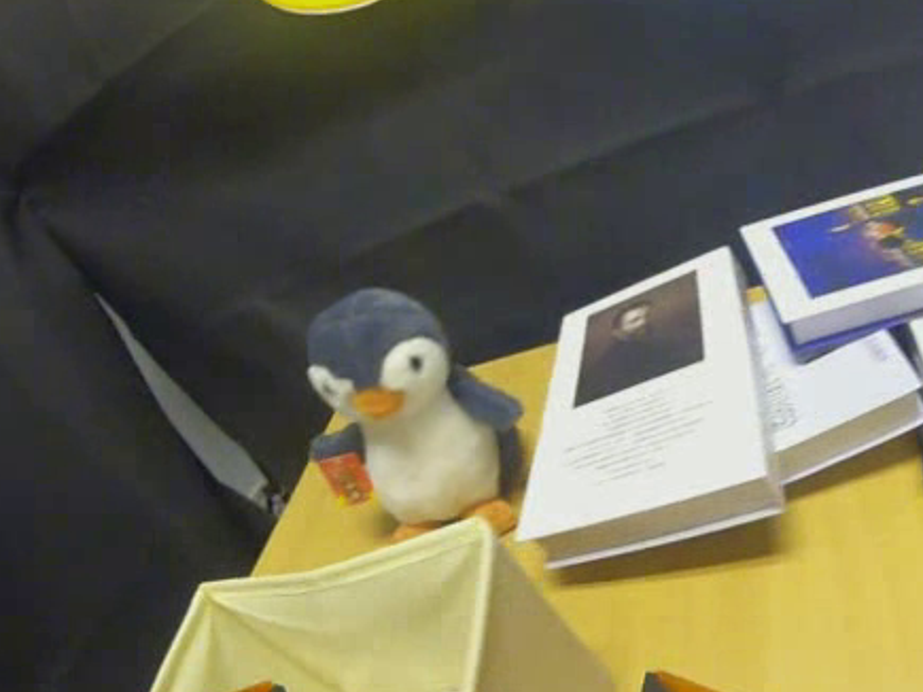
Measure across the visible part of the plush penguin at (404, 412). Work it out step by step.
Physical size ≈ 13.5 cm
Edge pixels: (340, 412), (520, 412)
Size in the image = 520 − 340 = 180 px
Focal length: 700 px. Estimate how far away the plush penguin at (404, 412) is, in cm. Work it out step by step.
Distance = focal length × physical size / size in the image = 700 × 13.5 / 180 = 52.5 cm
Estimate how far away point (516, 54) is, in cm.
63.7
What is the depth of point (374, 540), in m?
0.618
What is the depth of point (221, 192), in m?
0.833
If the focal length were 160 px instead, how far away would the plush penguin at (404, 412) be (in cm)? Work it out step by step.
Distance = focal length × physical size / size in the image = 160 × 13.5 / 180 = 12.0 cm
